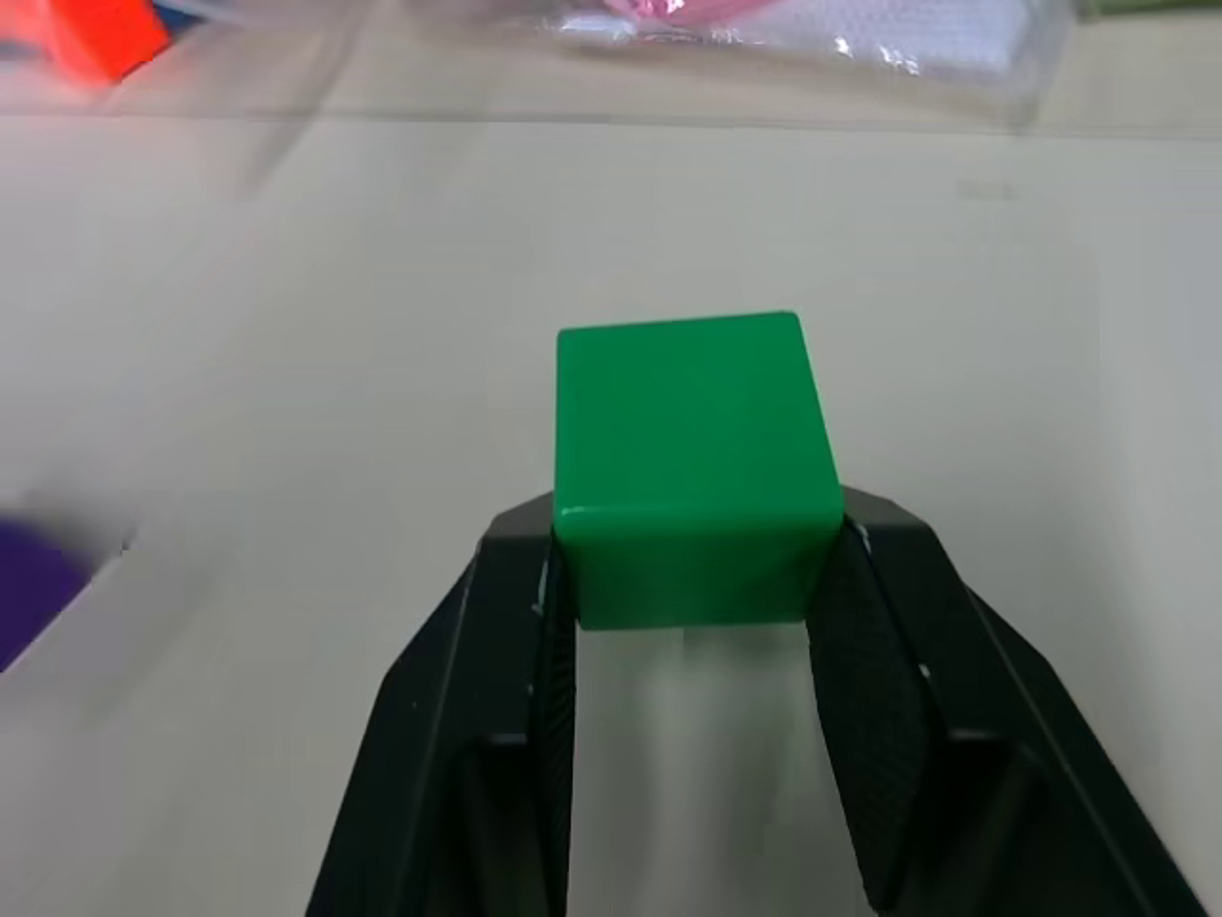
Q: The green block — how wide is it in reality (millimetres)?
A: Around 29 millimetres
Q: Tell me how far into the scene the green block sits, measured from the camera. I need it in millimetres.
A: Around 77 millimetres
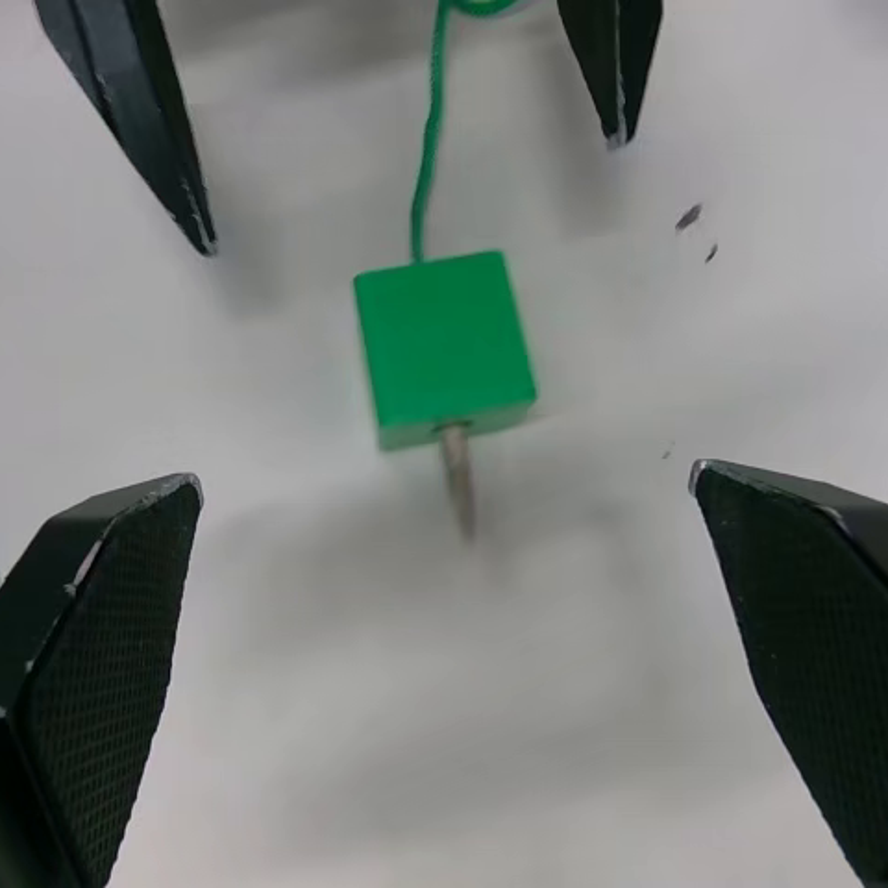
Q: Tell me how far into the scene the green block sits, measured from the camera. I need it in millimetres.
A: Around 130 millimetres
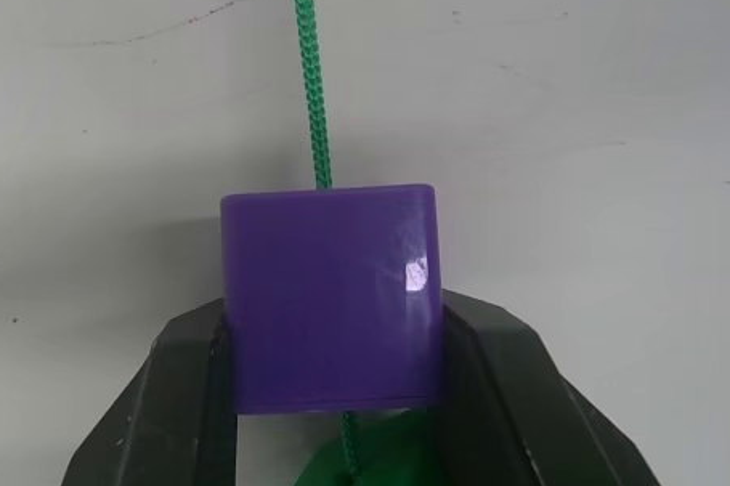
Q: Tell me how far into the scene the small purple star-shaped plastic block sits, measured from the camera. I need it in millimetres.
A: Around 84 millimetres
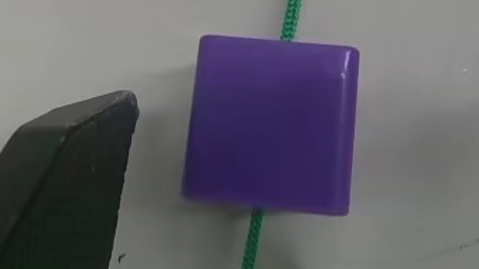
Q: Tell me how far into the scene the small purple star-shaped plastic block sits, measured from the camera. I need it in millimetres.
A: Around 92 millimetres
